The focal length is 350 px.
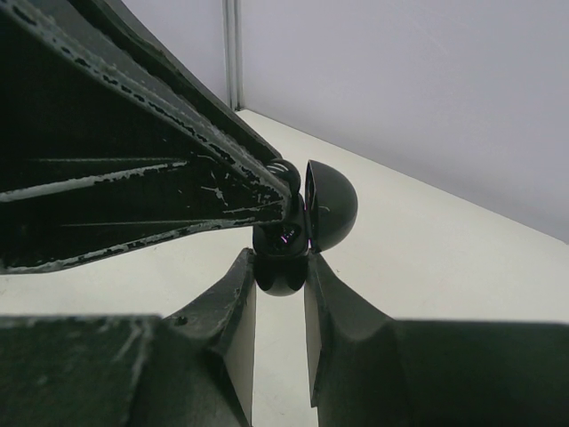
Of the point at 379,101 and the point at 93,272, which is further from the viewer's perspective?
the point at 379,101

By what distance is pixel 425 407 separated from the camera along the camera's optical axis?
35 mm

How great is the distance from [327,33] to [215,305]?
68.0 cm

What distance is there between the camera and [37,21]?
62 millimetres

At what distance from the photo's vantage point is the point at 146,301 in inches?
15.01

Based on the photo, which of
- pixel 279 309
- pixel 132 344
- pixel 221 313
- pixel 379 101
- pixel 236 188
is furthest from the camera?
pixel 379 101

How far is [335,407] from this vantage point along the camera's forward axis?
0.07 meters

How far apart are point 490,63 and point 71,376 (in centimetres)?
61.2

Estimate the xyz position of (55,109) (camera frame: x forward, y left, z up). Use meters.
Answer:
(0.079, 0.053, 0.024)

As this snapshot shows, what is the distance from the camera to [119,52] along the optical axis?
0.262ft

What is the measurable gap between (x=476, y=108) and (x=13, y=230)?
0.60 m

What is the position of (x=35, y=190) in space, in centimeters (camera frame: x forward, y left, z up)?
(8.1, 5.9, 0.6)

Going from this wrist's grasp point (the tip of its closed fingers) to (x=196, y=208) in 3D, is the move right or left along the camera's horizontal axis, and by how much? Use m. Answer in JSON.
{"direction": "left", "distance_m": 0.026}

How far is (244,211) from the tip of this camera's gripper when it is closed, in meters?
0.05

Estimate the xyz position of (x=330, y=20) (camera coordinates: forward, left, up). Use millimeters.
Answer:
(636, -82, 361)

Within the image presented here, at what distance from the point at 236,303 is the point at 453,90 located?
58.0 centimetres

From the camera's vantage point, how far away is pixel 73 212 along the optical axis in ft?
0.31

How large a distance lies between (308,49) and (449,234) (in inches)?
17.85

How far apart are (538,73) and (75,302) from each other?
2.131ft

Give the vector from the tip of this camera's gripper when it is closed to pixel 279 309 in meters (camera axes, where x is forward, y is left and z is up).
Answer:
(0.234, 0.006, -0.086)

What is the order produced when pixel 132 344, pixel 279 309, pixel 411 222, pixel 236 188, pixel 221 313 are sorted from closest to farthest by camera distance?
pixel 132 344 → pixel 221 313 → pixel 236 188 → pixel 279 309 → pixel 411 222

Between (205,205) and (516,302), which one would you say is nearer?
(205,205)

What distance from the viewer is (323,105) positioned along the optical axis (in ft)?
2.38

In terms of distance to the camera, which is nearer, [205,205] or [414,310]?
[205,205]

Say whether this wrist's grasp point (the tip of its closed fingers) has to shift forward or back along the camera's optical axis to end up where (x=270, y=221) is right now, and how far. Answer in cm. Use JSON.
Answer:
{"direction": "back", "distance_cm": 3.4}

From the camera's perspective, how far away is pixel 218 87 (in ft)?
2.81

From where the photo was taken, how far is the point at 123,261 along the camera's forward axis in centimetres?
42.7
